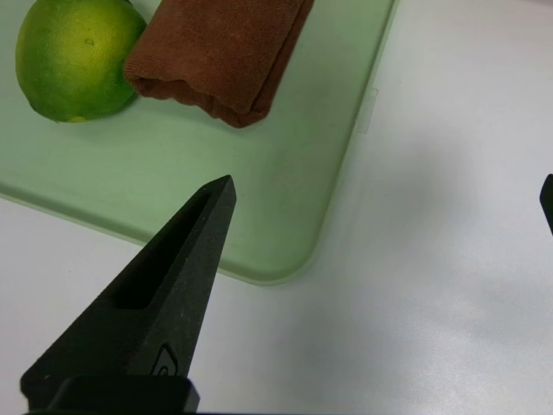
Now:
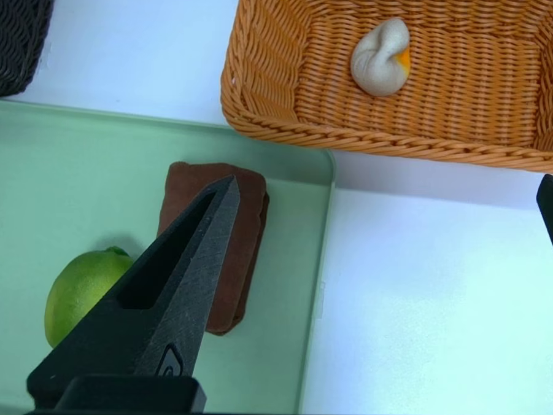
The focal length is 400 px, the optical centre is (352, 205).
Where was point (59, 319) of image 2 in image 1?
[34, 44]
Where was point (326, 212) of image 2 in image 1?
[394, 2]
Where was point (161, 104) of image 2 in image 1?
out of view
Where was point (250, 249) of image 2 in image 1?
[289, 13]
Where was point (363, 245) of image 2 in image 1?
[436, 50]
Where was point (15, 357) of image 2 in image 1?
out of view
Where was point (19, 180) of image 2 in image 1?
out of view
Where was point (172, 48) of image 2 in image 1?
out of view
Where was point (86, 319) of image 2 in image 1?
on the gripper
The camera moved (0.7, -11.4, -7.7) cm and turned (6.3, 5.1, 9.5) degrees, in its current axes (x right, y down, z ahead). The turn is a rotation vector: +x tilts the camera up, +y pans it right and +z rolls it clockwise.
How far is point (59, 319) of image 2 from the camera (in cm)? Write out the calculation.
Same point in image 1: (34, 44)
Lens distortion: small
With the camera's turn undone = (34, 44) rotated by (-6.3, -5.1, -9.5) degrees = (-37, 142)
Disparity in y = 142 - 319 = -177 px
Pixels from centre = 142 - 205 = -63 px
Depth = (focal length × move down - pixels from centre × move ahead) / disparity = (400 × (-11.4) - (-63) × (-7.7)) / (-177) = (-4560 - 485.1) / (-177) = -5045.1 / (-177) = 28.5 cm
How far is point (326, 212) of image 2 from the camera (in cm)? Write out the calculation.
Same point in image 1: (394, 2)
Lens distortion: small
With the camera's turn undone = (394, 2) rotated by (-6.3, -5.1, -9.5) degrees = (328, 54)
Disparity in y = 54 - 212 = -158 px
Pixels from centre = 54 - 205 = -151 px
Depth = (focal length × move down - pixels from centre × move ahead) / disparity = (400 × (-11.4) - (-151) × (-7.7)) / (-158) = (-4560 - 1162.7) / (-158) = -5722.7 / (-158) = 36.2 cm
